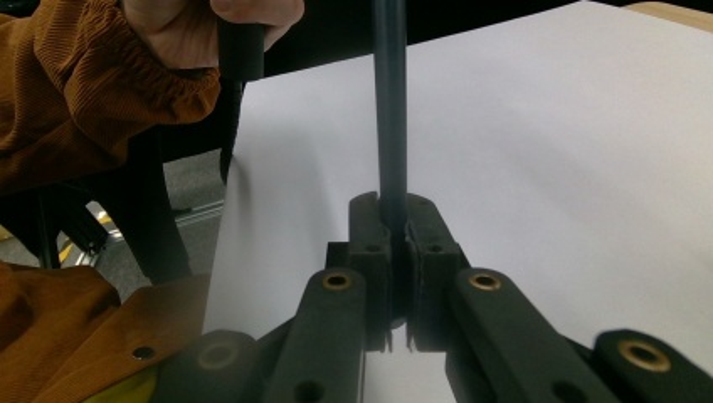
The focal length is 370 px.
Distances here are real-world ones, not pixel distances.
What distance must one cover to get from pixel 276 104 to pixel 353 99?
0.098m

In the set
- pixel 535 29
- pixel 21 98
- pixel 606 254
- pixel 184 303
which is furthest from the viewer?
pixel 535 29

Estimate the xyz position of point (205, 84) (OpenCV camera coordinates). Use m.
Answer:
(-0.100, -0.077, 0.242)

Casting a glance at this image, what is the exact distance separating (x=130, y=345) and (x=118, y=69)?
0.648 ft

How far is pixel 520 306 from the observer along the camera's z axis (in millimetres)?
63

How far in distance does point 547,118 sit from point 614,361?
30.4 centimetres

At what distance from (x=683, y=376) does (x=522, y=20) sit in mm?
551

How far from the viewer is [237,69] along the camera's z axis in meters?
0.192

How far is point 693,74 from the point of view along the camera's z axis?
31.9cm

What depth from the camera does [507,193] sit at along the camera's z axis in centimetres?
25.2

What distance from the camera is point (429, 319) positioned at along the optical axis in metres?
0.078

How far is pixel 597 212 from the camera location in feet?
0.740

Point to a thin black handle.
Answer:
(389,101)

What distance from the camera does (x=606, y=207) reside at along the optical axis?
22.7cm

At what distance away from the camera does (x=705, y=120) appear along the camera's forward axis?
10.66 inches

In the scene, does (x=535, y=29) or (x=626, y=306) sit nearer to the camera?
(x=626, y=306)

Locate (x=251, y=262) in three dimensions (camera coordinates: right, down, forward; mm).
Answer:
(-71, 43, 248)

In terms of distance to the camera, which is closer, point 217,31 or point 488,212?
point 217,31
